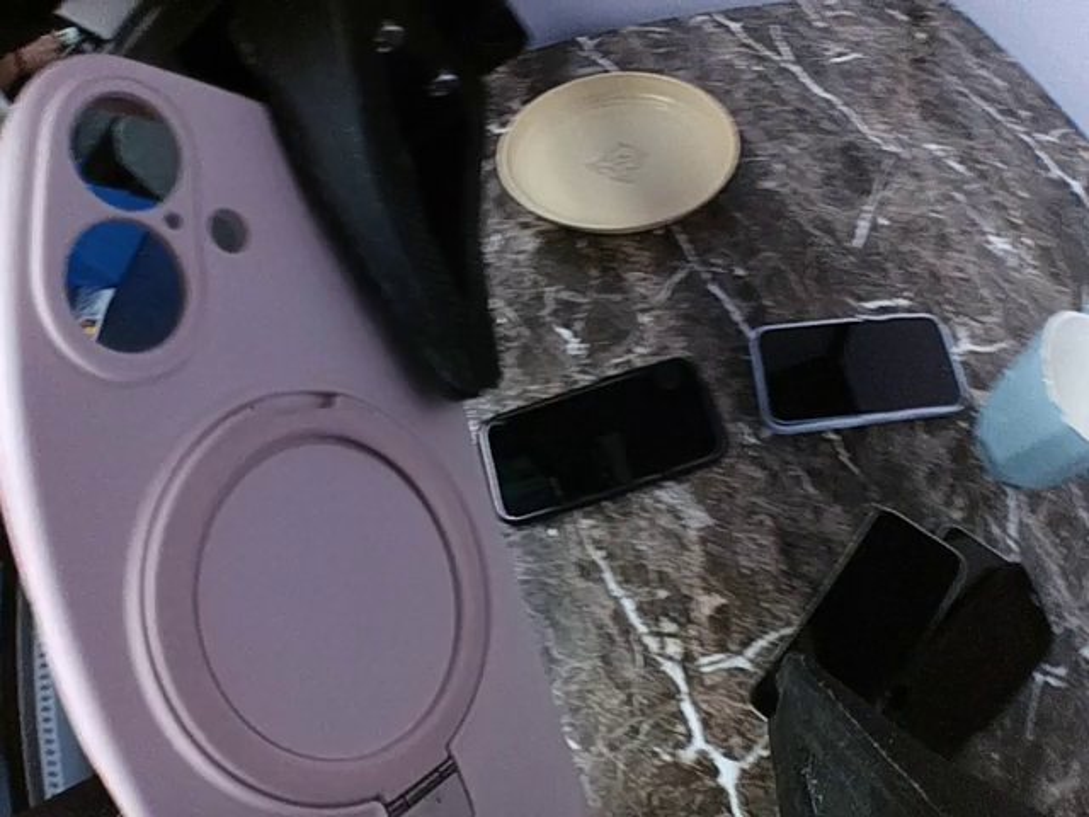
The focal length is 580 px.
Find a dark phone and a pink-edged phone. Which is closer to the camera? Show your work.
Dark phone: at (640, 426), depth ≈ 36.4 cm
Pink-edged phone: at (266, 571), depth ≈ 6.0 cm
Compare the depths: 6.0 < 36.4
Closer: pink-edged phone
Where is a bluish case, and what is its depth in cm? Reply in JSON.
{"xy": [826, 424], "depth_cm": 33.5}
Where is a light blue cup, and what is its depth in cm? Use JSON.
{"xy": [1033, 417], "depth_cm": 23.2}
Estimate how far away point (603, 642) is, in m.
0.327
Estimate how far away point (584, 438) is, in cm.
37.0
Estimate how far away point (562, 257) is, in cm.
44.0
